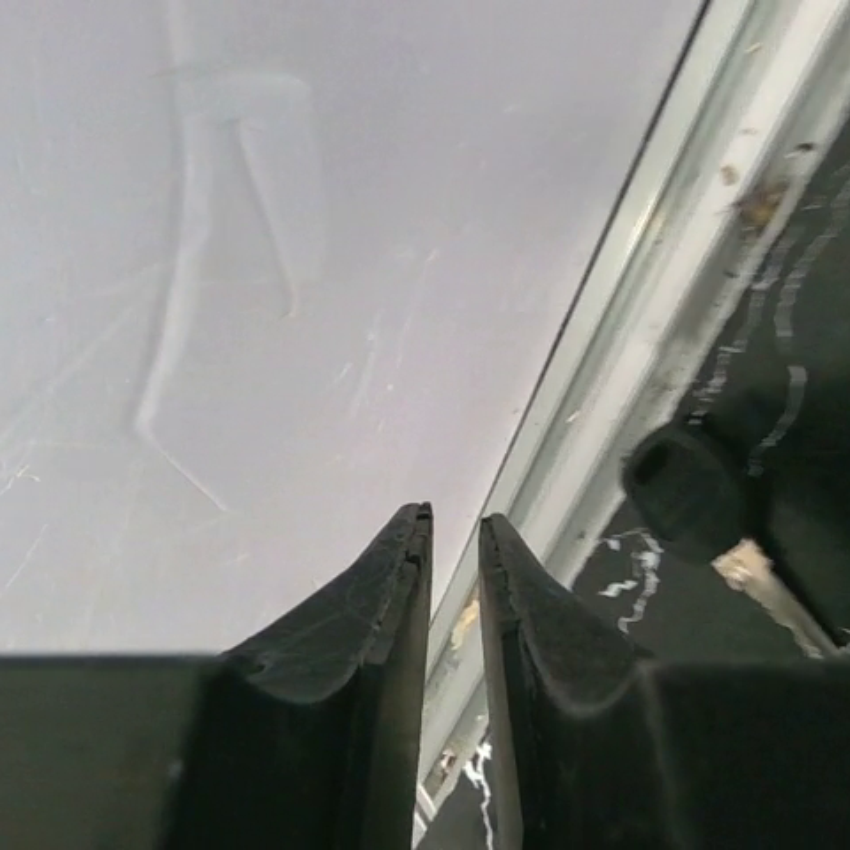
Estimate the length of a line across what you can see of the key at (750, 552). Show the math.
Actual size ≈ 4.9 cm
Opposite edges: (640, 443), (823, 625)
Size in pixels = √((823 - 640)² + (625 - 443)²) = 258 px
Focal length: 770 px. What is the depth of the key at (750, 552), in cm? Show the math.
Distance = focal length × actual size / size in pixels = 770 × 4.9 / 258 = 14.6 cm
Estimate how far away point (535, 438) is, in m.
0.263
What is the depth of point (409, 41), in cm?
14.2
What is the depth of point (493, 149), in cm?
17.7
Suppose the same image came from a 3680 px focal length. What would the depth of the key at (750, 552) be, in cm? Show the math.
Distance = focal length × actual size / size in pixels = 3680 × 4.9 / 258 = 69.9 cm
